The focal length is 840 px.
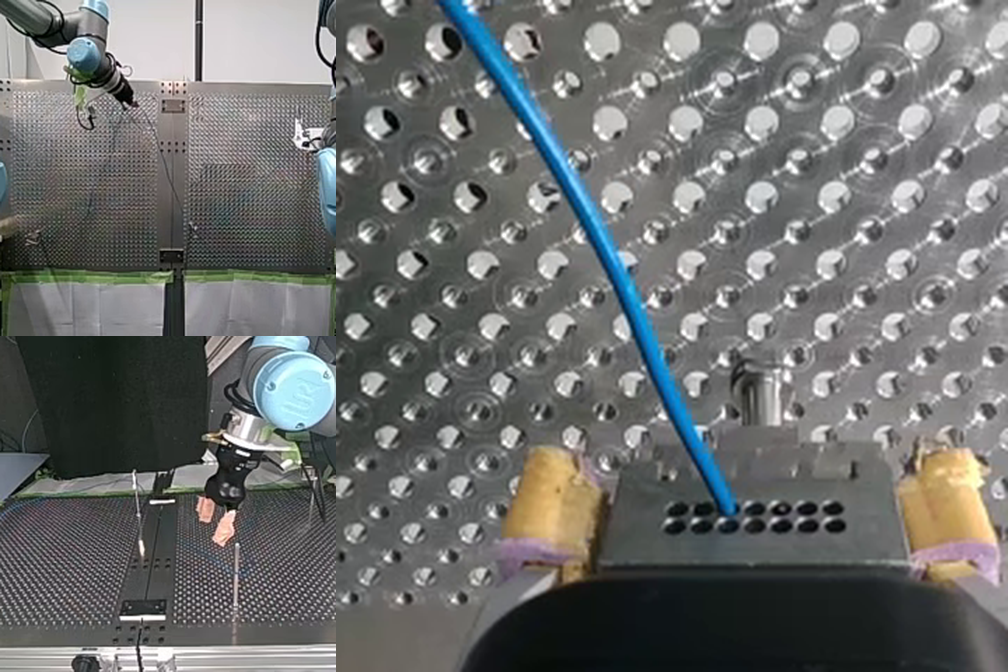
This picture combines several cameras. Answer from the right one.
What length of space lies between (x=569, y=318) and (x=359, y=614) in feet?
0.500

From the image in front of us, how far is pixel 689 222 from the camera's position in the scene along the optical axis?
0.787 feet

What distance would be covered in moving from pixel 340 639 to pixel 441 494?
0.286 ft

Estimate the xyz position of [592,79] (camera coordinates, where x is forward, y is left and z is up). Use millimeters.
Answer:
(224, 20, 66)

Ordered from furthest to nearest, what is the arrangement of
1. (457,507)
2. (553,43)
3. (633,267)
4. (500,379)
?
(457,507)
(500,379)
(633,267)
(553,43)

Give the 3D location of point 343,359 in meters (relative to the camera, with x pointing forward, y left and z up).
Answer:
(0.271, 0.101, -0.008)

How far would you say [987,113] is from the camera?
0.219 m

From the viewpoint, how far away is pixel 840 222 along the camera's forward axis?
23.6 centimetres

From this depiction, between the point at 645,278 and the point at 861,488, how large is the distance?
0.142 m

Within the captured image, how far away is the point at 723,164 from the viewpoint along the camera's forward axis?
231mm

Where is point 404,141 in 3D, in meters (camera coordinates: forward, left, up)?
(0.236, 0.071, 0.052)

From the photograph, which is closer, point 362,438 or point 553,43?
point 553,43

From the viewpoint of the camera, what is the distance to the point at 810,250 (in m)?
0.241

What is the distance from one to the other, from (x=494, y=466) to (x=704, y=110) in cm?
13.7

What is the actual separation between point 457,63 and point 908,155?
12.0 cm

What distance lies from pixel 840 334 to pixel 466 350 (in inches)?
4.55

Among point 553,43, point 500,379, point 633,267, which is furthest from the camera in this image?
point 500,379

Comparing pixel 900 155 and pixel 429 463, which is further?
pixel 429 463

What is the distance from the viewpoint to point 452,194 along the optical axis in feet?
0.793

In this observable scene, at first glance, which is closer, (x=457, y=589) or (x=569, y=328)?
(x=569, y=328)

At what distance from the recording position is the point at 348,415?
28.1cm

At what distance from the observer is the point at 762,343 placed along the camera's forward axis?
256mm

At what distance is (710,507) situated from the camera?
11.5 centimetres
